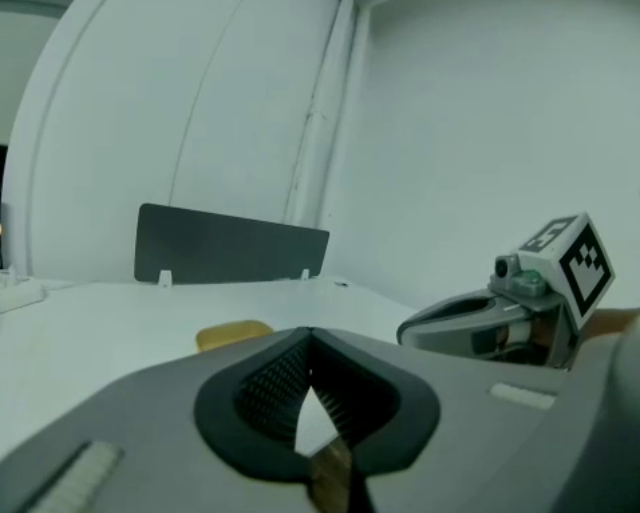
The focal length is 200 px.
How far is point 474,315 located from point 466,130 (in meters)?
1.10

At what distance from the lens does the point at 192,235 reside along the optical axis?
54.7cm

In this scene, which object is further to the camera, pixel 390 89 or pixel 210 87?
pixel 390 89

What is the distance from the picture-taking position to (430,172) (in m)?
0.89

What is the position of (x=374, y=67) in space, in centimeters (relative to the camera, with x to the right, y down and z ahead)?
(38.9, -124.8, 99.2)

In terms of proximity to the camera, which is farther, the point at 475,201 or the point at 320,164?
the point at 320,164

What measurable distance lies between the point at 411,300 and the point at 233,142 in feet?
3.51

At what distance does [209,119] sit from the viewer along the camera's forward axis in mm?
560

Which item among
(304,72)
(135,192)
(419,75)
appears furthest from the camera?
(419,75)

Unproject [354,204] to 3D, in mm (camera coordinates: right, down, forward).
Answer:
(196, -293, 1109)

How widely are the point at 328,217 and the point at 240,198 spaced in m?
0.46

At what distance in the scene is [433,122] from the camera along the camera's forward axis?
2.810 ft

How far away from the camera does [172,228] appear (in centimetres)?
49.8

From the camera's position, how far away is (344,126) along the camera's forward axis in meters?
0.97

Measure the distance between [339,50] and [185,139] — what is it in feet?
3.15

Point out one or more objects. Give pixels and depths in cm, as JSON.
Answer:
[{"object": "container", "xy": [234, 334], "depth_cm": 43.2}]

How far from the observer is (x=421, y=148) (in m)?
0.91

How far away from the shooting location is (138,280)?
18.41 inches
